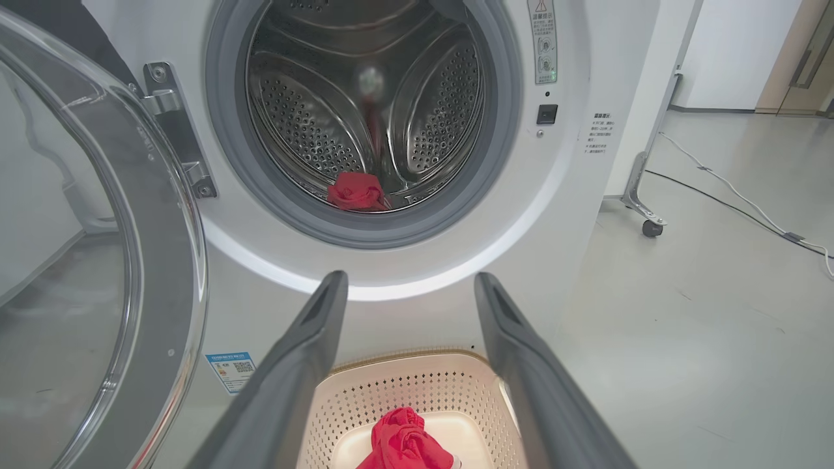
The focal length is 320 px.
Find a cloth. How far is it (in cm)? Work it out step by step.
Position in the image: (354, 194)
Edges: (328, 190), (382, 192)
Size in the image = √((382 - 328)² + (192 - 190)²) = 54 px
Physical size ≈ 7.8 cm
Depth = focal length · physical size / size in the image = 320 · 7.8 / 54 = 46.2 cm
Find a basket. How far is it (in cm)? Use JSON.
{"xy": [447, 385], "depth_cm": 49.3}
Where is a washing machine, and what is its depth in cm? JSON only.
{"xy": [192, 121], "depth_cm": 31.0}
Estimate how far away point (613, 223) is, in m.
1.061
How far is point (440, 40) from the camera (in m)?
0.547
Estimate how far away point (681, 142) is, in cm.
182.7
